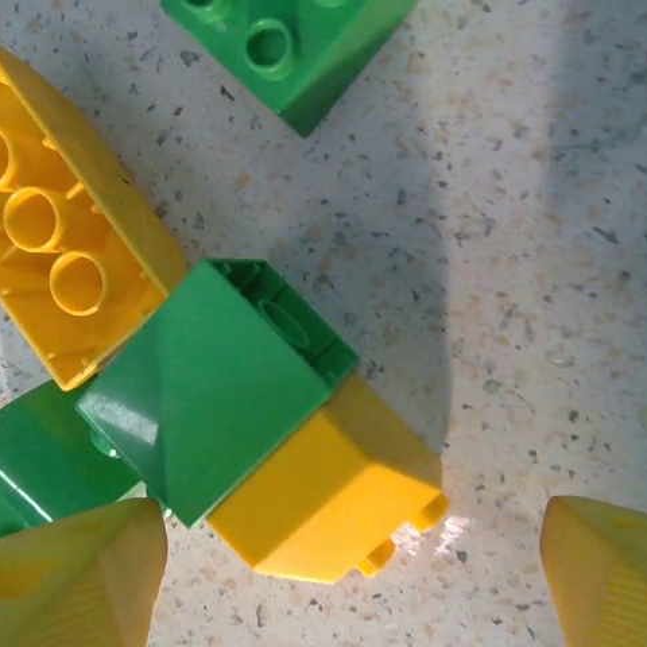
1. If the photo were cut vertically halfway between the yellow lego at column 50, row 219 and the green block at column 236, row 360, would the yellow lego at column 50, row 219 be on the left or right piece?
left
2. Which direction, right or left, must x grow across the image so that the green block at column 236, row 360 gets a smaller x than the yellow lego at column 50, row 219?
left
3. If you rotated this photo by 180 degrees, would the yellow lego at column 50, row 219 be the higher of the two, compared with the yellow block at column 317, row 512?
no
